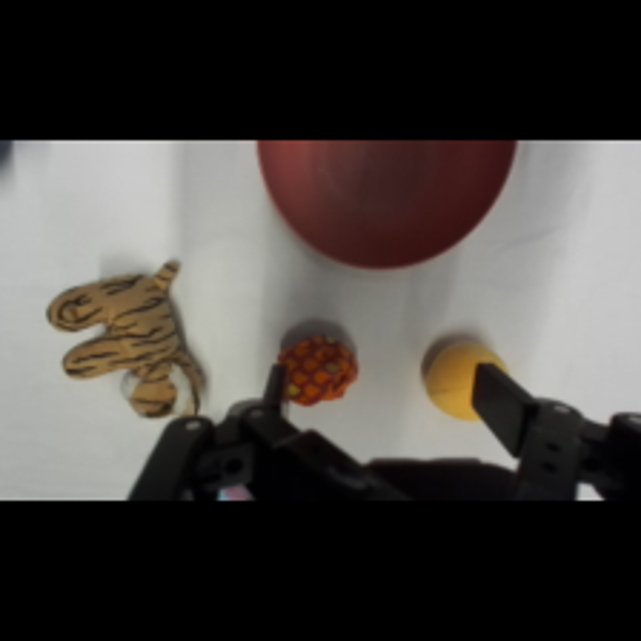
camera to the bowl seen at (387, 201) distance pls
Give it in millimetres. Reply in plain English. Along the camera's viewing axis, the bowl seen at (387, 201) is 297 mm out.
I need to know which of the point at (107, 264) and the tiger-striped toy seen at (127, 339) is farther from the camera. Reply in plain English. Between the point at (107, 264) and the tiger-striped toy seen at (127, 339), the more distant from the lens is the point at (107, 264).
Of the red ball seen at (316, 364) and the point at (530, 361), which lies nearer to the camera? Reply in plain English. Between the red ball seen at (316, 364) and the point at (530, 361), the one that comes first in depth is the red ball seen at (316, 364).
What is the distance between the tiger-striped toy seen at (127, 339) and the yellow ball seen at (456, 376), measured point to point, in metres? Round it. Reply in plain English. The distance separating the tiger-striped toy seen at (127, 339) and the yellow ball seen at (456, 376) is roughly 0.27 m.
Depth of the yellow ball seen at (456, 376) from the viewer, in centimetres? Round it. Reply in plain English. The distance from the camera to the yellow ball seen at (456, 376) is 29 cm.
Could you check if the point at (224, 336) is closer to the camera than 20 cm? No
